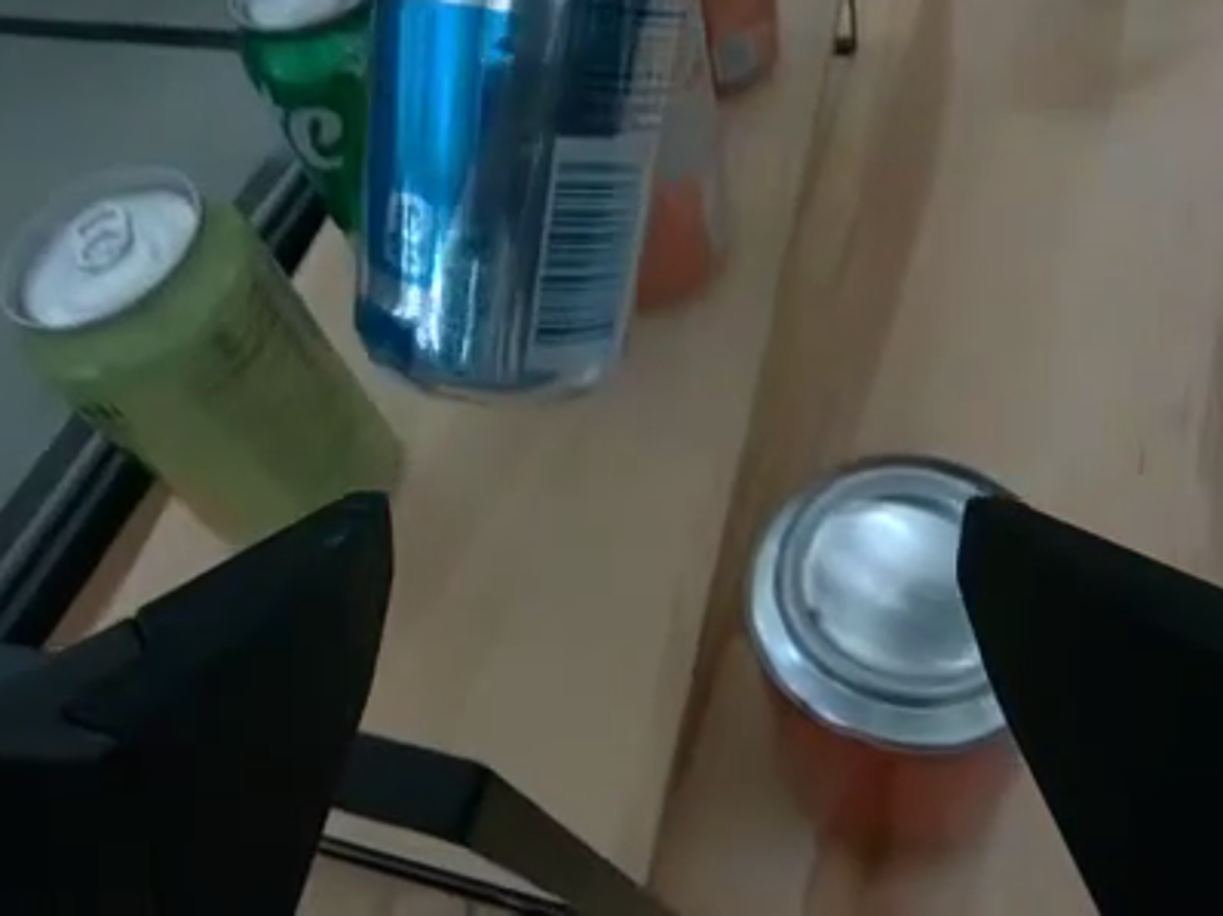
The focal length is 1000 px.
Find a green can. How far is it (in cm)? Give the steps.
Location: (176, 344)
Opposite edges: (103, 430), (294, 292)
Size in the image = √((294 − 103)² + (430 − 292)²) = 236 px
True size ≈ 6.0 cm
Depth = focal length × true size / size in the image = 1000 × 6.0 / 236 = 25.4 cm
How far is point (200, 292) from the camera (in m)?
0.244
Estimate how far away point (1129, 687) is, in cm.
7.9
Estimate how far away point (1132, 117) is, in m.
0.419
